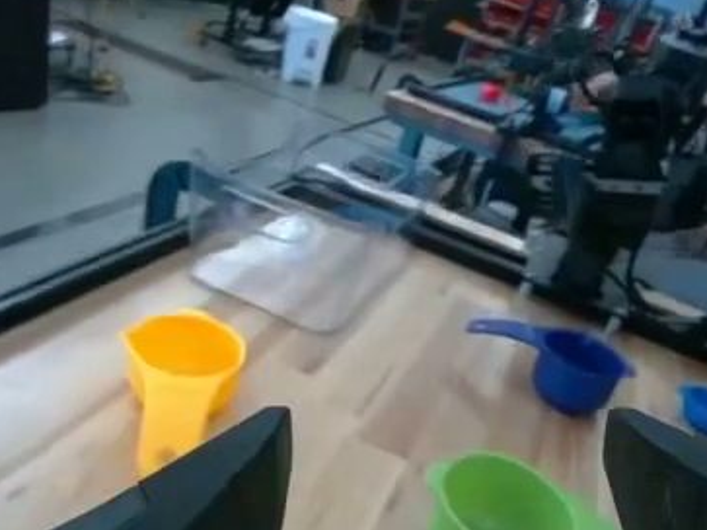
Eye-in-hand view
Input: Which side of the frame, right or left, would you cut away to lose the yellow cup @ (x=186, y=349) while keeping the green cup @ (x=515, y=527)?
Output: Left.
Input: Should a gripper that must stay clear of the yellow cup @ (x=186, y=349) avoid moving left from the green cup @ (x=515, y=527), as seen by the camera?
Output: Yes.
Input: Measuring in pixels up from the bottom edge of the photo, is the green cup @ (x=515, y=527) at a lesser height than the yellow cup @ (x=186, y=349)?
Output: Yes.
